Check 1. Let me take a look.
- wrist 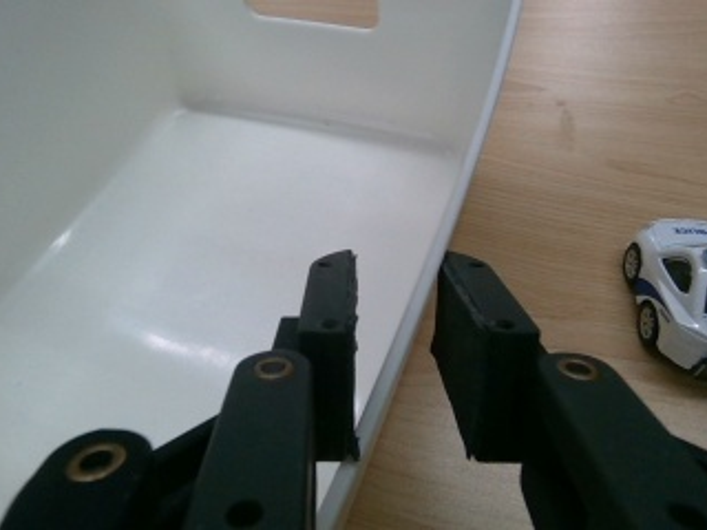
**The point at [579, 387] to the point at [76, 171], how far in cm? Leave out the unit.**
24.9

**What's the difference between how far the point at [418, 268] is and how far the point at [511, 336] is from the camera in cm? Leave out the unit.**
13.5

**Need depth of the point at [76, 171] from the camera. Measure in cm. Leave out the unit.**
23.8

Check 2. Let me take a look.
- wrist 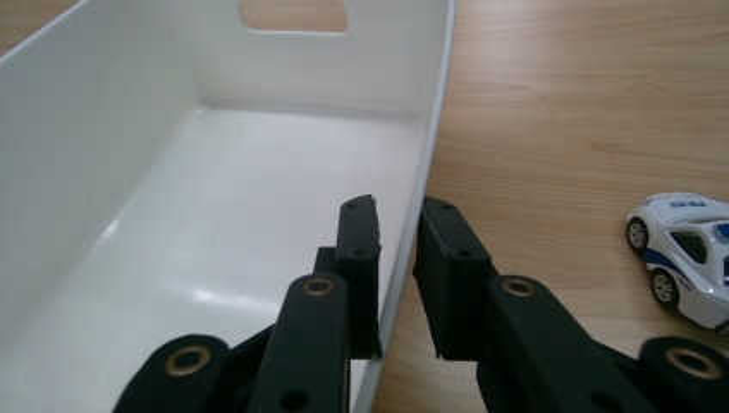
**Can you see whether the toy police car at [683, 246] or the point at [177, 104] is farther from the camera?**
point at [177, 104]

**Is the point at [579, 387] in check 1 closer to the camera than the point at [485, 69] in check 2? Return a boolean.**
true

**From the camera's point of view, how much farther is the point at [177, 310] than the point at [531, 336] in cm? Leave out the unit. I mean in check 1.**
13.2

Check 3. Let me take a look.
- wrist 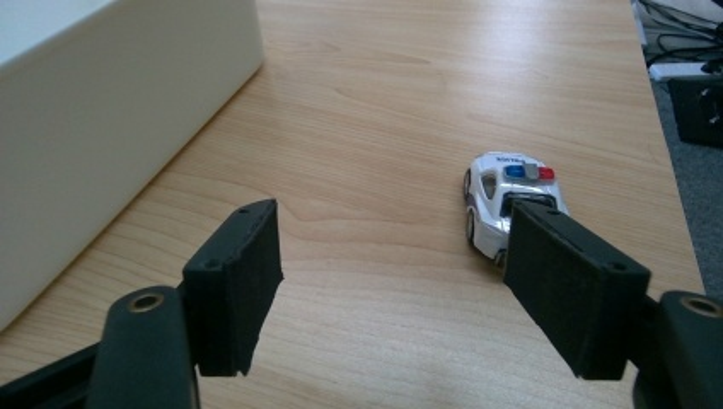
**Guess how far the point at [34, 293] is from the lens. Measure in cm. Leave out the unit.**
16.7

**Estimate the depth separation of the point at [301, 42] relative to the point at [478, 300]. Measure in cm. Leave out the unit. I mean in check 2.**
16.2

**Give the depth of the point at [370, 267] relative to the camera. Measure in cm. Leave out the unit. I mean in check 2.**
7.6

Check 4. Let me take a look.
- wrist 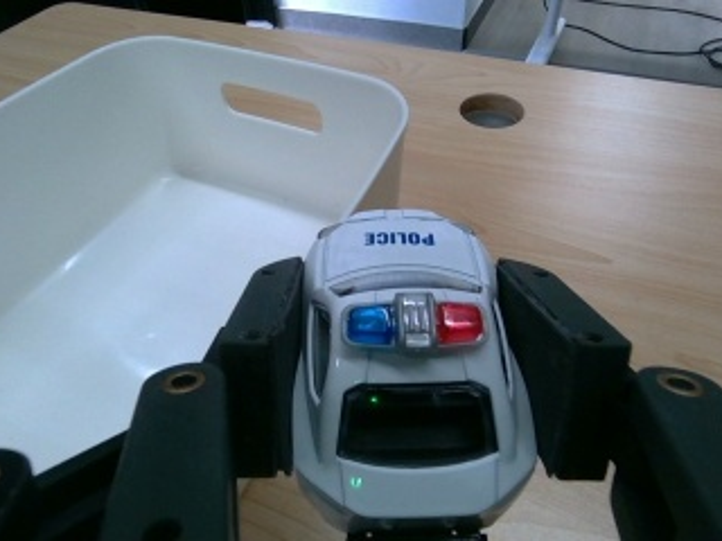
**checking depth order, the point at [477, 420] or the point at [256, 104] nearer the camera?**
point at [477, 420]

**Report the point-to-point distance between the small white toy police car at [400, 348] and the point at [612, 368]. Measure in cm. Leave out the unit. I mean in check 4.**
2.9

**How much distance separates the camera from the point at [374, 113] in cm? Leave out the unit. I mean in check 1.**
25.6

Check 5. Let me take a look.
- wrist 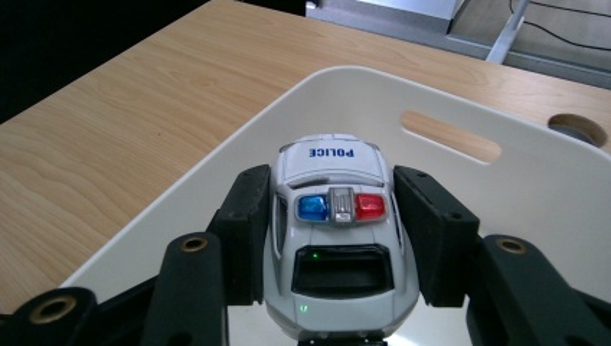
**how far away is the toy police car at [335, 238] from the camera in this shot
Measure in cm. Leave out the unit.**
7.1

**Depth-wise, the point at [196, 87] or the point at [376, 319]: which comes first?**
point at [376, 319]

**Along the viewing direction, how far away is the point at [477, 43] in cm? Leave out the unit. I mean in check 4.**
174.6

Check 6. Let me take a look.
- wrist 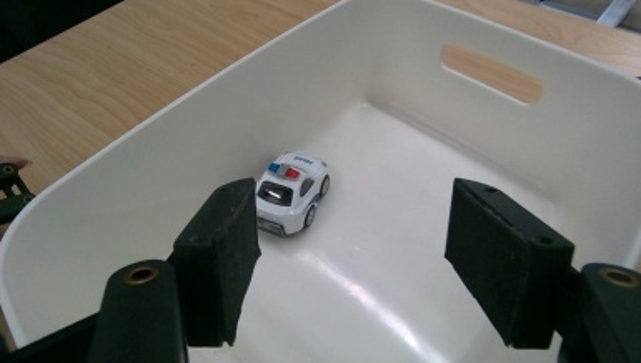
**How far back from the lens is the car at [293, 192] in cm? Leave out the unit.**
22.8

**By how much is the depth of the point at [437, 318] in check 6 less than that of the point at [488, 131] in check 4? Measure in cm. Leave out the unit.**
15.8

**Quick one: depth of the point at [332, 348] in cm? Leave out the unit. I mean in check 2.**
5.6

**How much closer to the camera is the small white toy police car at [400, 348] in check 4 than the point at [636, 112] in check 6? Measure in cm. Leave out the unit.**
11.3

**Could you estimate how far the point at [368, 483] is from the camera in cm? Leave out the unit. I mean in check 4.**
6.3

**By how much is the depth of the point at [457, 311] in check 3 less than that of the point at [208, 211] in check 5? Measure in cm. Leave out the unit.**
3.3

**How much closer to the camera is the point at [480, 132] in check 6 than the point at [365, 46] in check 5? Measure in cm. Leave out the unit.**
15.7

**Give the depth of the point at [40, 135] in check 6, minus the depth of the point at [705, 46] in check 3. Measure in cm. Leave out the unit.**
-105.3

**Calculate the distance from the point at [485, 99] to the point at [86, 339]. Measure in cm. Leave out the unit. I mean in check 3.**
25.9

